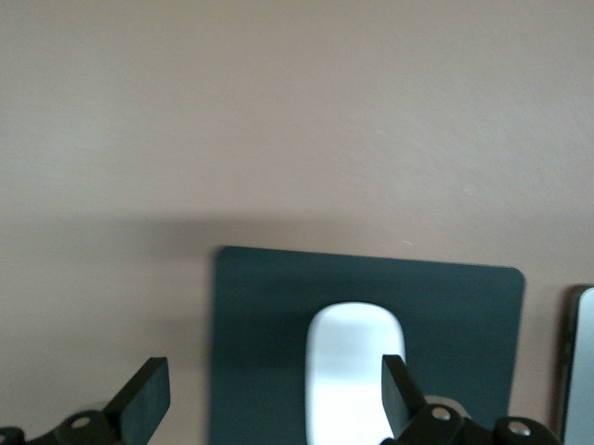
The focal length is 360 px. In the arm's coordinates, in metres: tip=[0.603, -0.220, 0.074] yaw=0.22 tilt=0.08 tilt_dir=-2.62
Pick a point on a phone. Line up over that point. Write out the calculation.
Phone: pixel (576, 431)
Going straight down, the gripper lands at: (293, 304)
Gap right in the image ≈ 0.186 m
Gap up in the image ≈ -0.085 m
Image right, in the arm's axes = (cos(yaw), sin(yaw)) = (cos(0.22), sin(0.22)) = (0.976, 0.218)
Image up, in the arm's axes = (-sin(yaw), cos(yaw)) = (-0.218, 0.976)
Move = gap right * image right + gap up * image up = 0.186 * (0.976, 0.218) + (-0.085) * (-0.218, 0.976) = (0.200, -0.042) m
Goal = tip + move = (0.603, -0.220) + (0.200, -0.042) = (0.803, -0.262) m
Distance to move = sqrt(0.200^2 + (-0.042)^2) = 0.204 m
Already lined up (within 0.02 m)? 0.204 >= 0.02, so no
